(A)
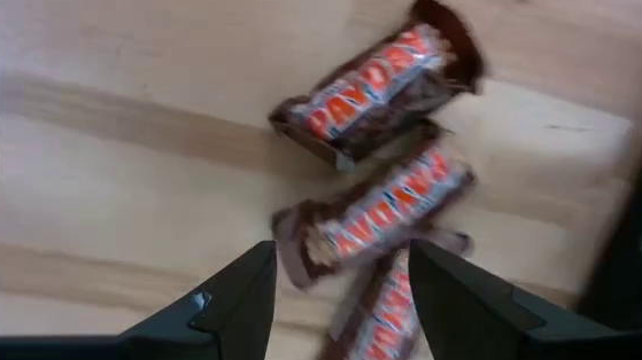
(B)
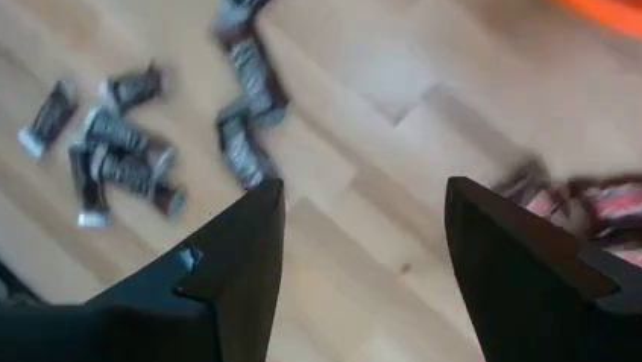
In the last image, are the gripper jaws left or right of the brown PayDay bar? right
